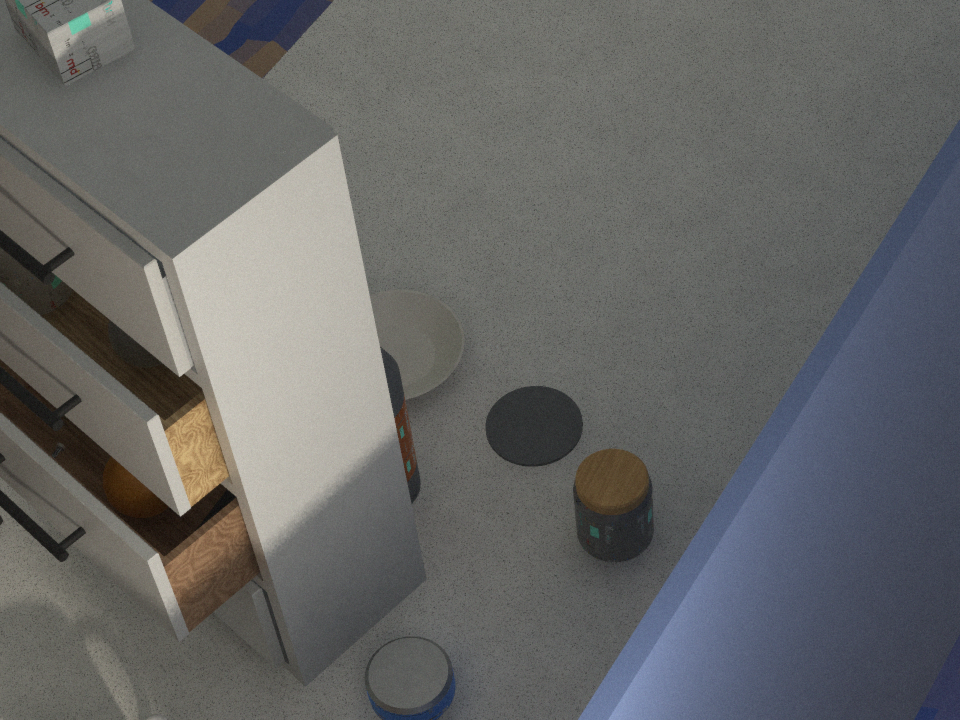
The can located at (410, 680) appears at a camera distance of six feet.
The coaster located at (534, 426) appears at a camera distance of seven feet.
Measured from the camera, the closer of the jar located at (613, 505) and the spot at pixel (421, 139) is the jar located at (613, 505).
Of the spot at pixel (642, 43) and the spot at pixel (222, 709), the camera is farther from the spot at pixel (642, 43).
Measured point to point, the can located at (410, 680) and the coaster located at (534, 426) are one foot apart.
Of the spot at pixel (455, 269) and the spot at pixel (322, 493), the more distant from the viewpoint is the spot at pixel (455, 269).
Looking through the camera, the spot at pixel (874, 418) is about six feet away.
